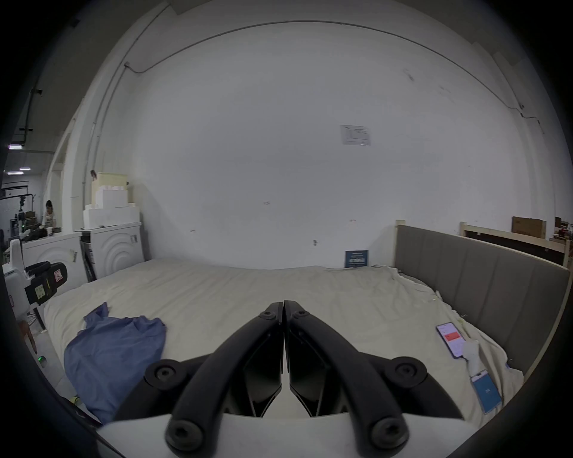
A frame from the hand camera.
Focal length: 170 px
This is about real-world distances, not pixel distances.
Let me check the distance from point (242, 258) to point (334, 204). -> approx 78.2 cm
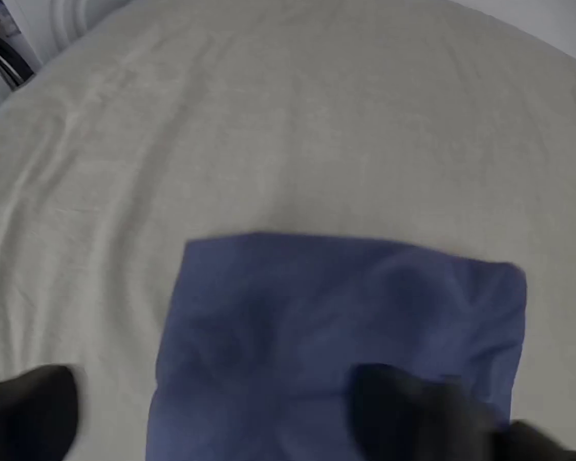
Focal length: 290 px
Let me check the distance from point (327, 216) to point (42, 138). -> approx 36.2 cm
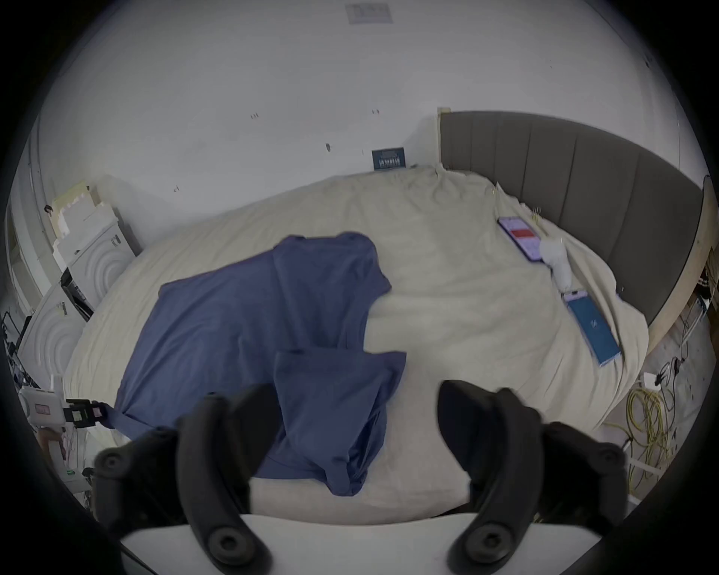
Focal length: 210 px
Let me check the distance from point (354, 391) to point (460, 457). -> approx 14.6 cm
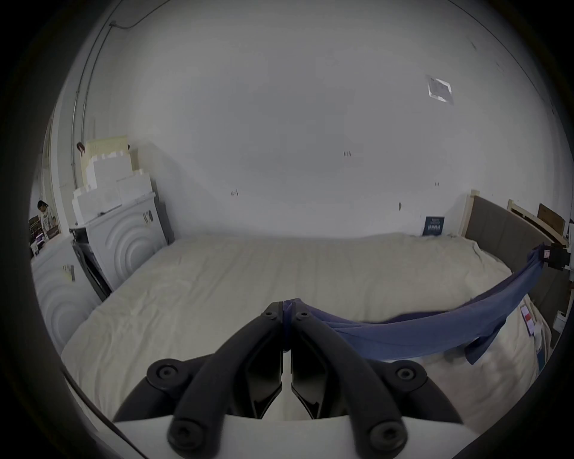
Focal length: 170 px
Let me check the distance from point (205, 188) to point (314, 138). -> approx 71.8 cm
